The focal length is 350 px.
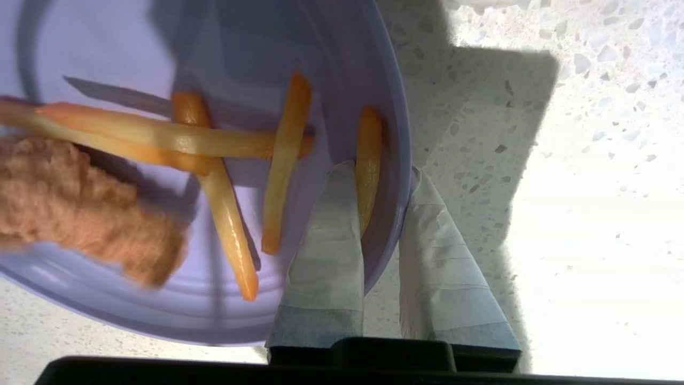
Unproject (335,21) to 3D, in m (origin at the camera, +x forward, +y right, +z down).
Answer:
(0.104, -0.002, -0.052)

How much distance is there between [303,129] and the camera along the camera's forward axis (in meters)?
0.120

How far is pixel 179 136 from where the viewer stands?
125 mm

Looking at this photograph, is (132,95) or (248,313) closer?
(132,95)

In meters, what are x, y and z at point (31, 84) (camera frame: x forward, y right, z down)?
(0.128, -0.117, -0.040)

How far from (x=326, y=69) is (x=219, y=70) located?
37mm

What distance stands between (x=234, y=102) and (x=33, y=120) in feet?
0.256

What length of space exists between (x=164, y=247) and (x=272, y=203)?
6.2cm

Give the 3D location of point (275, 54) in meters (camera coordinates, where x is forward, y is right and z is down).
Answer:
(0.113, -0.022, -0.046)

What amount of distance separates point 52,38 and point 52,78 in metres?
0.015

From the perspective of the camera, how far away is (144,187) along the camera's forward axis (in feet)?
0.490

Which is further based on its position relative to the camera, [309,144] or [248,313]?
[248,313]

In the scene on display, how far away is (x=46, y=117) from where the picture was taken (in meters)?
0.128

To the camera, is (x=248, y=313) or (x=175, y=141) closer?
(x=175, y=141)

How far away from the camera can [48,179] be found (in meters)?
0.131

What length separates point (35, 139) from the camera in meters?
0.132

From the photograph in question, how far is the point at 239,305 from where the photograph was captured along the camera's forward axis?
178 millimetres

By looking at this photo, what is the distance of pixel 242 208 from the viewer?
0.148 metres

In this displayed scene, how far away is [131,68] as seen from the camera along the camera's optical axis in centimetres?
12.2

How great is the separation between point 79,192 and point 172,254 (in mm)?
46

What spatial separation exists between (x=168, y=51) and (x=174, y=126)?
0.084 feet
